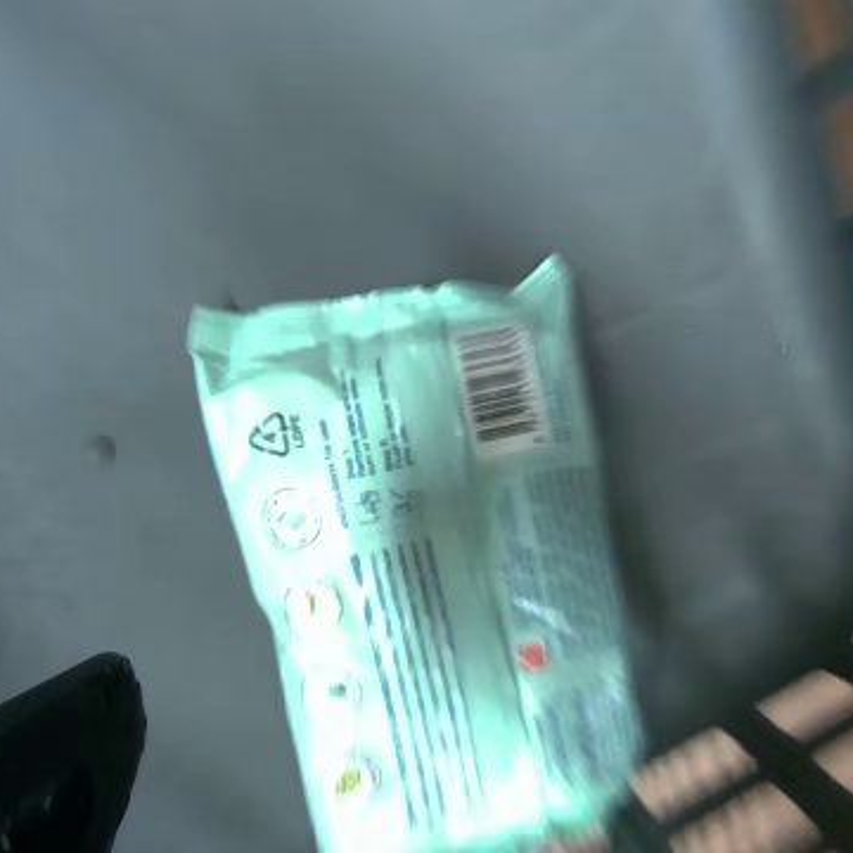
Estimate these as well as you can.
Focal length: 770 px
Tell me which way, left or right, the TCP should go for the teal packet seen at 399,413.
left
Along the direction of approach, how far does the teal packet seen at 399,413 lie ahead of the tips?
0.078 meters
